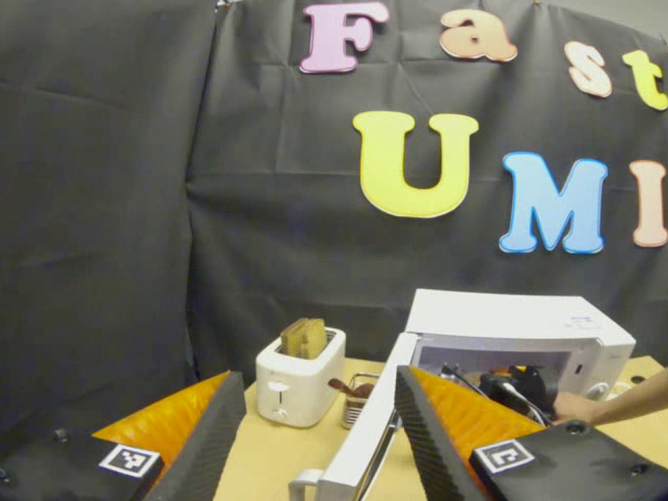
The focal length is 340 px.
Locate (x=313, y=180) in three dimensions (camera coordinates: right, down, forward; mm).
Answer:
(-57, -220, 900)

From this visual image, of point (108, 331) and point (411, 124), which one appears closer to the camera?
point (108, 331)

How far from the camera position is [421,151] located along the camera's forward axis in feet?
2.857

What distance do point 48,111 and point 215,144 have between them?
1.755 feet

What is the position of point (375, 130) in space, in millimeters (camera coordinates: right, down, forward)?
(120, -378, 868)

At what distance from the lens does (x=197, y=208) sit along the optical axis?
0.955 meters

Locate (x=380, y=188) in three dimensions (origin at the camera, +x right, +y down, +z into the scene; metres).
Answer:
(0.128, -0.189, 0.881)

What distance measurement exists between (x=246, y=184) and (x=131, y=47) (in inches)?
22.87

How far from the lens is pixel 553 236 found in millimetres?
820

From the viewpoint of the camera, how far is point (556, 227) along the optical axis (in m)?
0.815

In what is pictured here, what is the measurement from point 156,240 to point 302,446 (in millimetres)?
677

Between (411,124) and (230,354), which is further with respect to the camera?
(230,354)

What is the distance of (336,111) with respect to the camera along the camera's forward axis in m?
0.892

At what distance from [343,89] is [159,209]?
2.179 feet

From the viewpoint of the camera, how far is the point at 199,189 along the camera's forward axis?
0.946 m

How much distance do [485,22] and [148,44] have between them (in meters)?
1.078

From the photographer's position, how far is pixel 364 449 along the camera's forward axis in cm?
24.6

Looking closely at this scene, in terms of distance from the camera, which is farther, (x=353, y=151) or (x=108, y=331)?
(x=353, y=151)

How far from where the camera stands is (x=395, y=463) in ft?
1.593

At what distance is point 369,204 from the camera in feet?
2.906

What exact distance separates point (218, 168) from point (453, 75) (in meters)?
0.793
